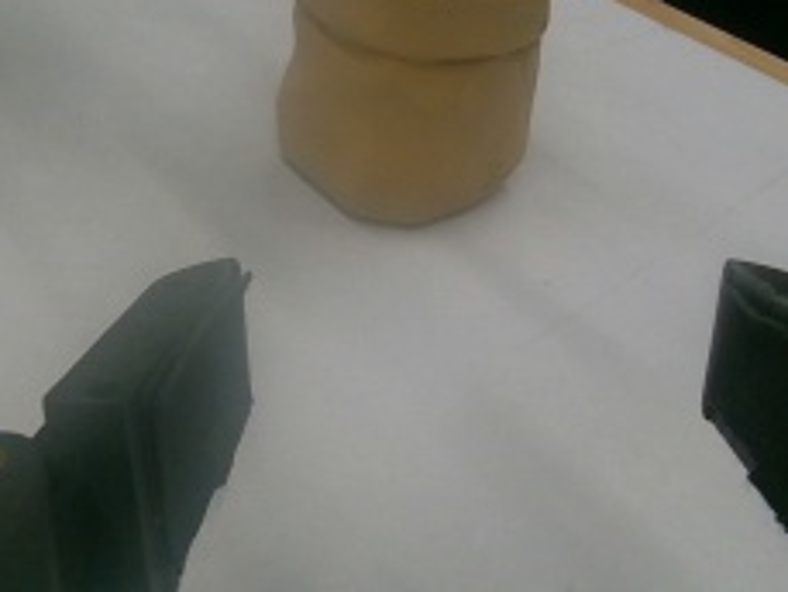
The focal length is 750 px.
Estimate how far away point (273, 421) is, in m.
0.177
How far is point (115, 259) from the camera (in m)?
0.206
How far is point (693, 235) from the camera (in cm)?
27.3
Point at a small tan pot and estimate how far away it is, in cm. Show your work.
Position in the image: (407, 91)
Edge pixels: (294, 51), (531, 92)
Apparent span = √((531 − 294)² + (92 − 51)²) = 241 px
Actual span ≈ 7.3 cm
Depth = focal length × actual span / apparent span = 750 × 7.3 / 241 = 22.7 cm
